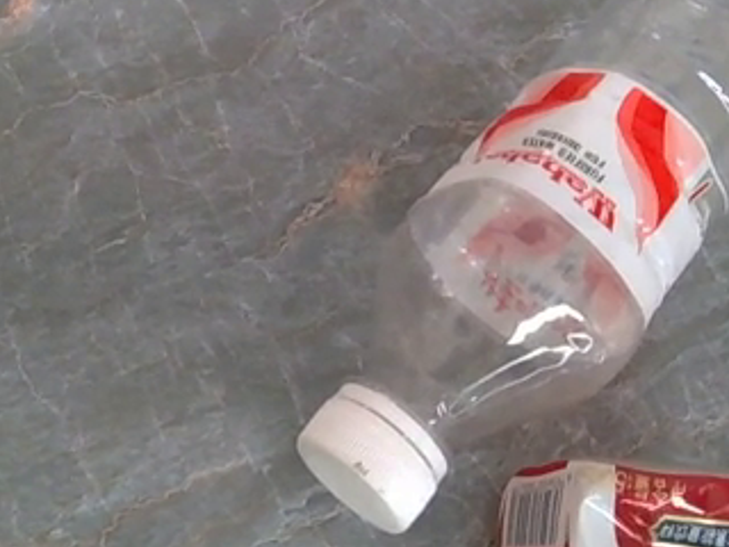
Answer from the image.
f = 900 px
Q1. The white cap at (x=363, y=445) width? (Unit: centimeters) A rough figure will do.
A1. The white cap at (x=363, y=445) is roughly 3 cm across.

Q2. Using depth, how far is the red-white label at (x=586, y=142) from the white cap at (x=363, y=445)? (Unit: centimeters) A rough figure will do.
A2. The Euclidean distance from the red-white label at (x=586, y=142) to the white cap at (x=363, y=445) measures 9 cm.

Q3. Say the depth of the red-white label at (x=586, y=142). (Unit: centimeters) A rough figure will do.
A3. The camera is separated from the red-white label at (x=586, y=142) by 22 cm.

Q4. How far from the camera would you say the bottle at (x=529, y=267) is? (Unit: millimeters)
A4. From the viewpoint of this photo, the bottle at (x=529, y=267) is 207 mm away.

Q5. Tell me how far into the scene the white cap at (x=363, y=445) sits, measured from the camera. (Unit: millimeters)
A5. From the lens, the white cap at (x=363, y=445) is about 194 mm away.

